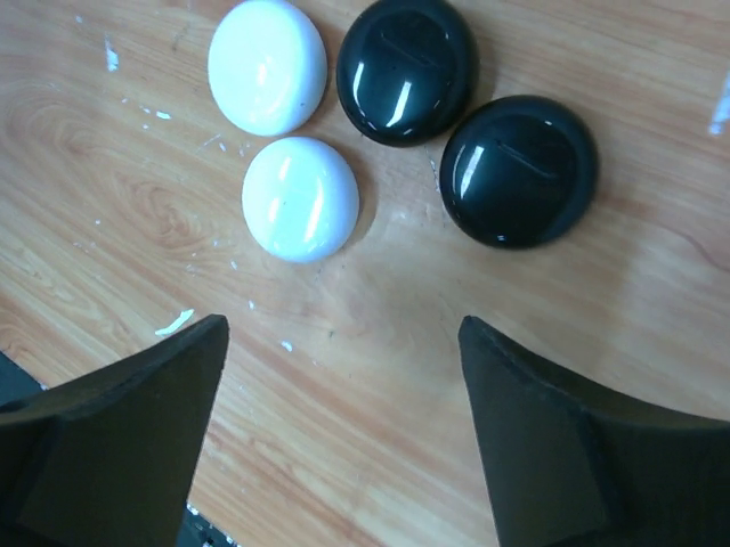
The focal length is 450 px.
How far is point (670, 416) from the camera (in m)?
0.071
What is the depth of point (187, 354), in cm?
11.8
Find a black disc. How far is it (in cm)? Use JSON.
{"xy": [520, 158], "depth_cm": 13.4}
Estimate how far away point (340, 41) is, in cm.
16.9
